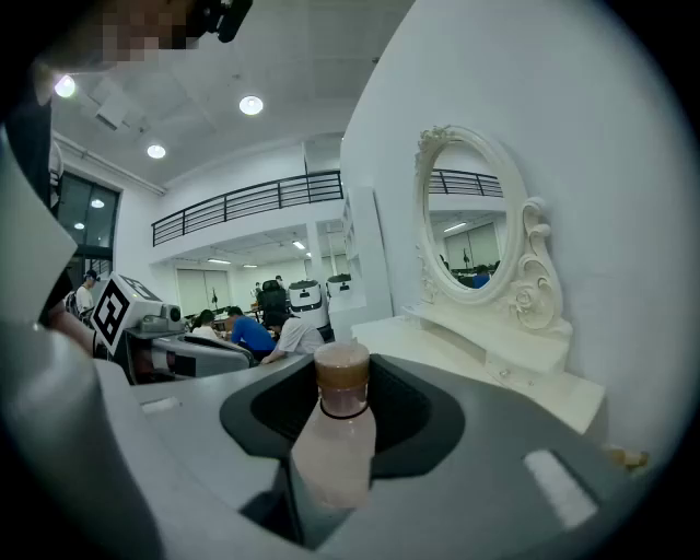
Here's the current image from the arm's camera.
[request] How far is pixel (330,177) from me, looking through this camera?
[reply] 149.6in
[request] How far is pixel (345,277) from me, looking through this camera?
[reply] 114.6in
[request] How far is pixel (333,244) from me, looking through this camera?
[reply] 175.3in
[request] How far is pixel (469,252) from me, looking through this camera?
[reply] 21.1in
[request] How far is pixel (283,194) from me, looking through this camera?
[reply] 144.1in
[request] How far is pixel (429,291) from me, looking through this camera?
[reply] 30.7in
